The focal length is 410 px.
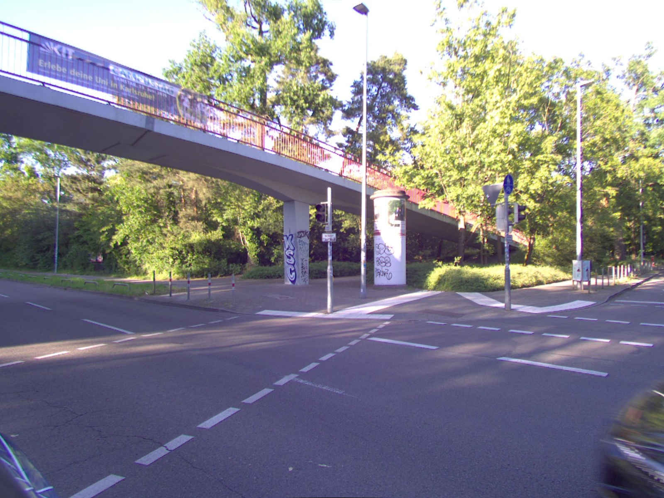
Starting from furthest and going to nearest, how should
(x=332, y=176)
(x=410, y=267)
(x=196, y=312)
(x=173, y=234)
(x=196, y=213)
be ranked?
(x=196, y=213)
(x=173, y=234)
(x=410, y=267)
(x=332, y=176)
(x=196, y=312)

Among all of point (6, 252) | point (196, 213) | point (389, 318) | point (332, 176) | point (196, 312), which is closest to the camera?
point (389, 318)

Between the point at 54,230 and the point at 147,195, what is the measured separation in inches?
678

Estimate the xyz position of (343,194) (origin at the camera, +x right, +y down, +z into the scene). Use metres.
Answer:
(0.59, -2.62, 20.26)

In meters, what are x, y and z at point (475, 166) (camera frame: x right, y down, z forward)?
(7.26, -4.05, 20.74)

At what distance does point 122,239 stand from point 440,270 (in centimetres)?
2018

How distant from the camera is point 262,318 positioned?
11.3 meters

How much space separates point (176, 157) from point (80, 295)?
914cm

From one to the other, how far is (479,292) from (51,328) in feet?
46.3

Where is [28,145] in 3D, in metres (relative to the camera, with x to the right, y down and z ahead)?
(-45.33, -15.00, 62.74)

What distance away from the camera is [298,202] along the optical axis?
763 inches

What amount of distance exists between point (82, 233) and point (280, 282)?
2437cm

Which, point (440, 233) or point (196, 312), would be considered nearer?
point (196, 312)

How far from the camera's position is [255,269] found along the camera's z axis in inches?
1100

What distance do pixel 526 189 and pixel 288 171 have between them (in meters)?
10.4

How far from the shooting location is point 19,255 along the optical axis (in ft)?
152

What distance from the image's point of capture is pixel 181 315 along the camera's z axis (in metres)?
12.0

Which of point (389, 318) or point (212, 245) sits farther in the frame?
point (212, 245)

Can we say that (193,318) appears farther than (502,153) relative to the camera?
No

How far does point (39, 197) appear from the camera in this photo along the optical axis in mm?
48140

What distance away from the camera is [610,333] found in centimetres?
869

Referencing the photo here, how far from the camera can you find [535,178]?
17730 mm

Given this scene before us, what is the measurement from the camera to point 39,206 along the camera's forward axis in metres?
41.3
